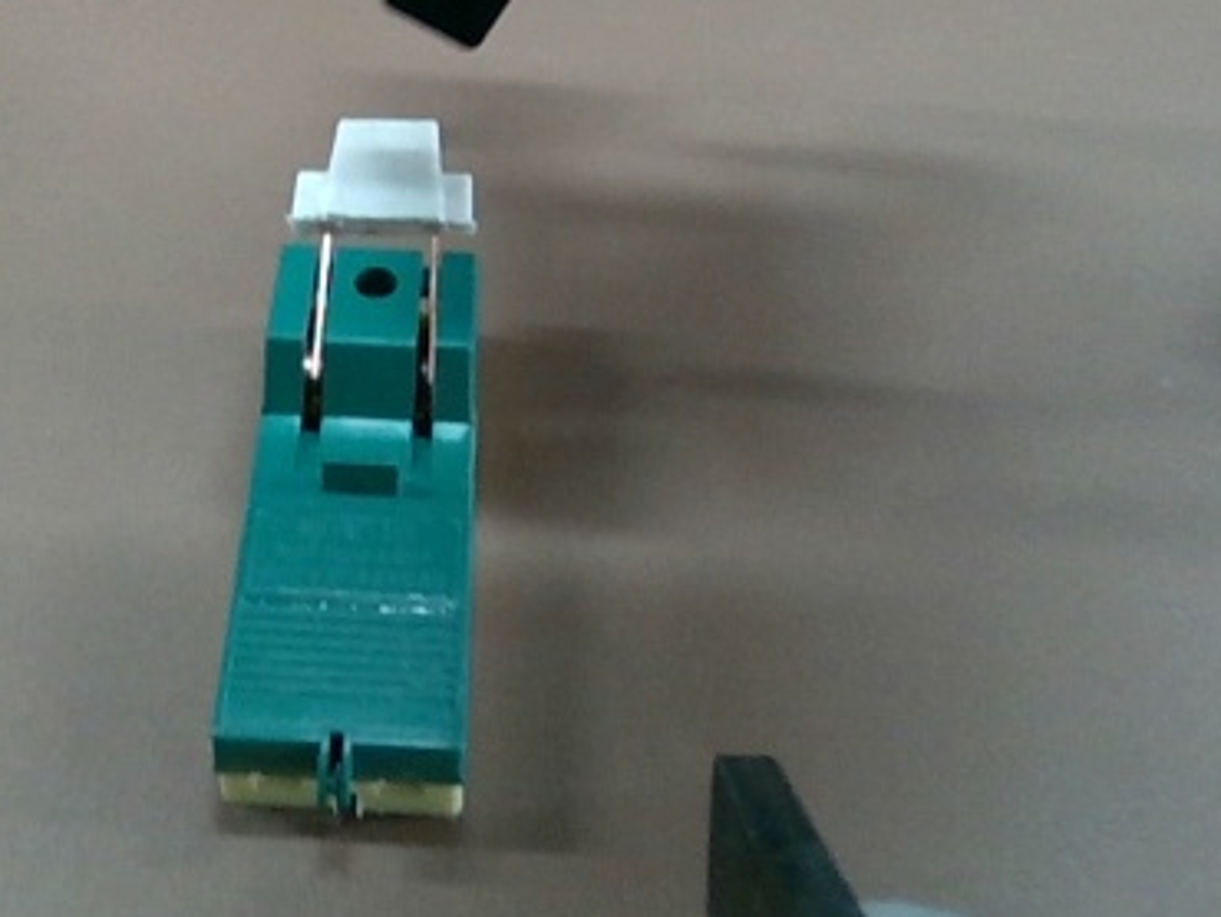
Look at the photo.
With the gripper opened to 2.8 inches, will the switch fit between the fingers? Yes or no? yes
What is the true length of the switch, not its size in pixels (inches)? Estimated 5.7 inches.
